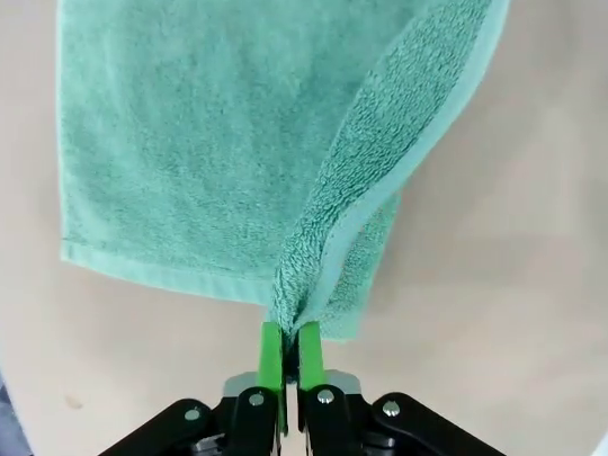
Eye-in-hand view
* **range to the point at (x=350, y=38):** 19.9 cm
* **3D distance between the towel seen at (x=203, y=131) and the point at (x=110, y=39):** 8.5 cm
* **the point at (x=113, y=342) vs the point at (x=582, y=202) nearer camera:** The point at (x=582, y=202)
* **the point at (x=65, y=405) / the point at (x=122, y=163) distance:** 25.6 cm
